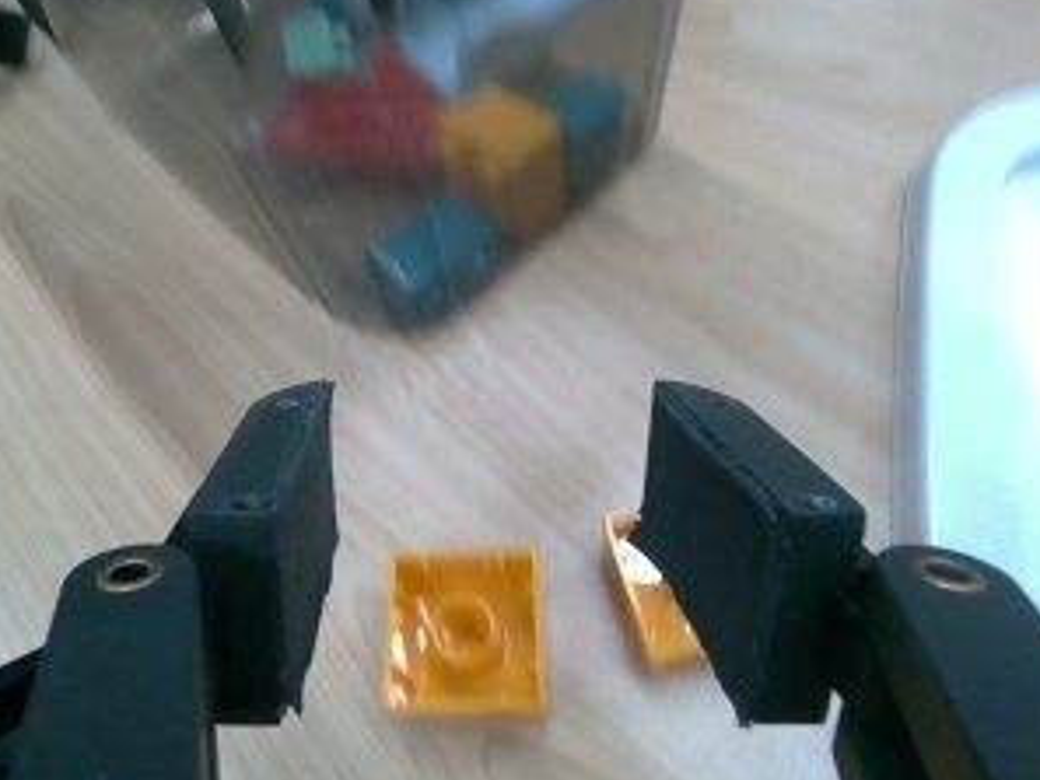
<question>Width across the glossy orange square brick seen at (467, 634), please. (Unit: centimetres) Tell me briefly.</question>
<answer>Width-wise, the glossy orange square brick seen at (467, 634) comes in at 3.3 centimetres.</answer>
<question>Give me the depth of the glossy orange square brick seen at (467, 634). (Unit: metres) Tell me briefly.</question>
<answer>The glossy orange square brick seen at (467, 634) is at a depth of 0.163 metres.</answer>
